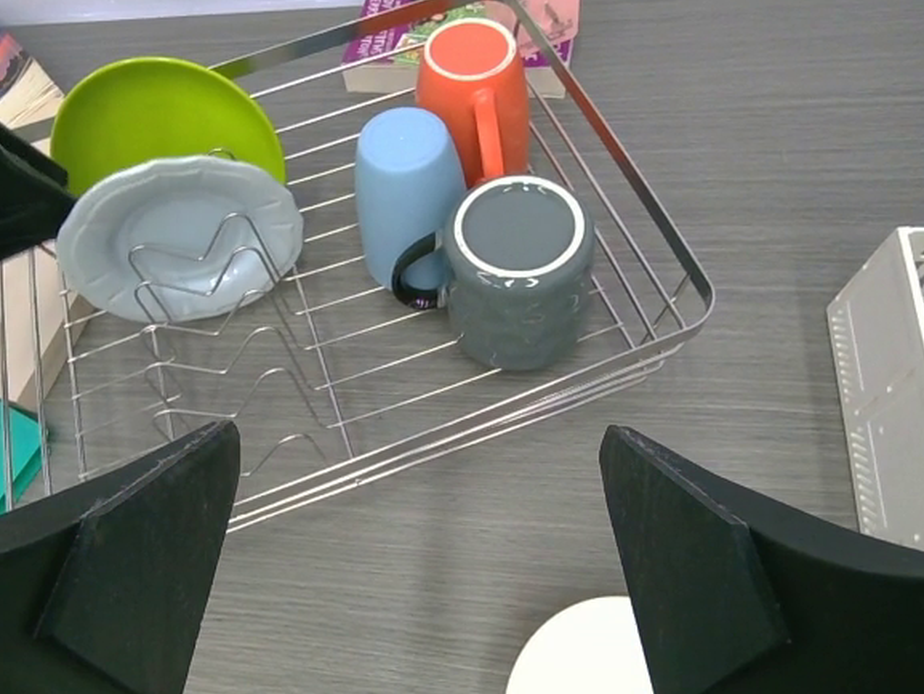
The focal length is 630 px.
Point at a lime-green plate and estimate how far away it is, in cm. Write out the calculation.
Location: (143, 109)
Edges: (53, 129), (266, 116)
Apparent span = √((266 − 53)² + (129 − 116)²) = 213 px
Real span ≈ 13.1 cm
Distance = focal length × real span / apparent span = 630 × 13.1 / 213 = 38.7 cm
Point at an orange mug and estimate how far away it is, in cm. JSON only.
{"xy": [470, 82], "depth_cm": 37.3}
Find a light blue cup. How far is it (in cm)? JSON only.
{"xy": [410, 181], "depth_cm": 34.9}
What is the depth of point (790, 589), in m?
0.072
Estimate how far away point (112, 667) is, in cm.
9.1
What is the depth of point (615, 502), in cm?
13.8
